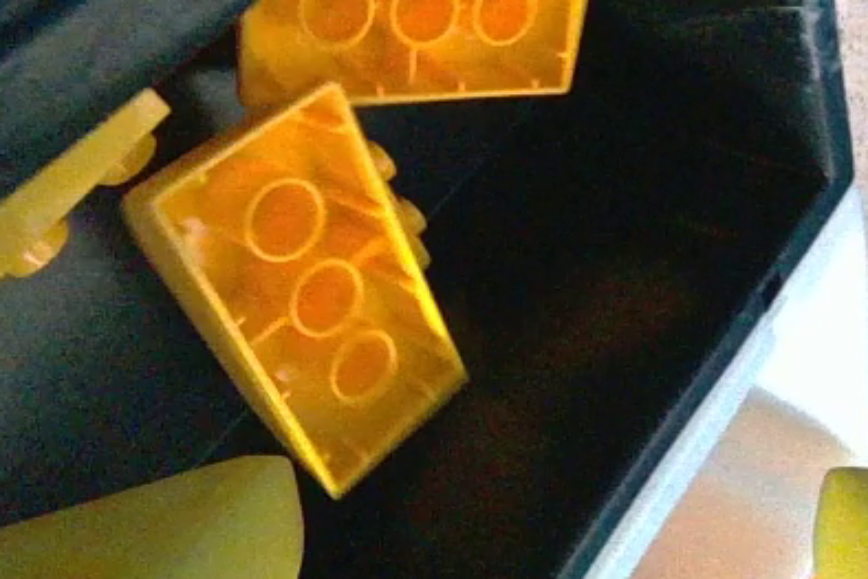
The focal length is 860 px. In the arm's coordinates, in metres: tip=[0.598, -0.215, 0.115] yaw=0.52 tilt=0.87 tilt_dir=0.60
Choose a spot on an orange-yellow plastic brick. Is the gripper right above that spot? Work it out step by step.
Orange-yellow plastic brick: pixel (276, 232)
Spot straight below the gripper: (268, 325)
Error right in the picture ≈ 0.005 m
Error up in the picture ≈ 0.012 m
Picture right, in the arm's axes = (cos(yaw), sin(yaw)) = (cos(0.52), sin(0.52)) = (0.868, 0.497)
Picture up, in the arm's axes = (-sin(yaw), cos(yaw)) = (-0.497, 0.868)
Move = error right * picture right + error up * picture up = 0.005 * (0.868, 0.497) + 0.012 * (-0.497, 0.868) = (-0.002, 0.013) m
Goal = tip + move = (0.598, -0.215) + (-0.002, 0.013) = (0.596, -0.202) m
Distance to move = sqrt((-0.002)^2 + 0.013^2) = 0.013 m
Lined up (within 0.02 m)? 0.013 < 0.02, so yes
